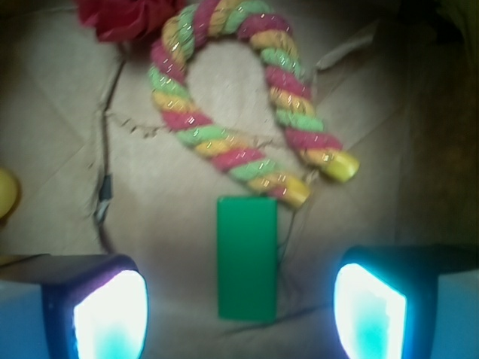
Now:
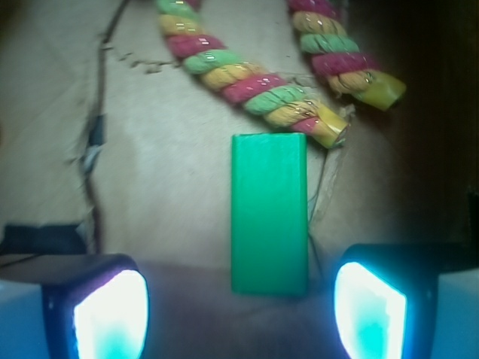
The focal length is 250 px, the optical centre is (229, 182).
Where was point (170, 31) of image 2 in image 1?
[163, 108]
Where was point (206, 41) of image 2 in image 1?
[194, 119]
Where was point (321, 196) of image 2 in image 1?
[290, 243]
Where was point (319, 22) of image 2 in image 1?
[290, 102]
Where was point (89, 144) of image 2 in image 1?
[99, 200]
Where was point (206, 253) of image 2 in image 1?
[199, 285]
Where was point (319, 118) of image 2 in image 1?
[287, 188]
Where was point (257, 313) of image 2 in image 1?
[239, 330]
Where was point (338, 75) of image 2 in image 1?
[305, 150]
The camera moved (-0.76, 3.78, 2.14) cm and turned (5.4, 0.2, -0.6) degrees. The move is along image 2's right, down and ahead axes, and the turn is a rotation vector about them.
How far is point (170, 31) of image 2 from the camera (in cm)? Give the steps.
In image 1: (163, 108)
Lens distortion: too large to triangulate
Depth ≈ 9.9 cm
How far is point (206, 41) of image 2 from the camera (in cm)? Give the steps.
In image 1: (194, 119)
Lens distortion: small
Without the rotation = (194, 119) rotated by (-5.4, -0.2, 0.6) degrees = (194, 143)
Parallax in y = 143 − 41 = 102 px
Pixels from centre = 143 − 182 = -39 px
Depth = (focal length × move down − pixels from centre × move ahead) / parallax = (250 × 3.78 − (-39) × 2.14) / 102 = (945 − (-83.46)) / 102 = 1028.46 / 102 = 10.1 cm
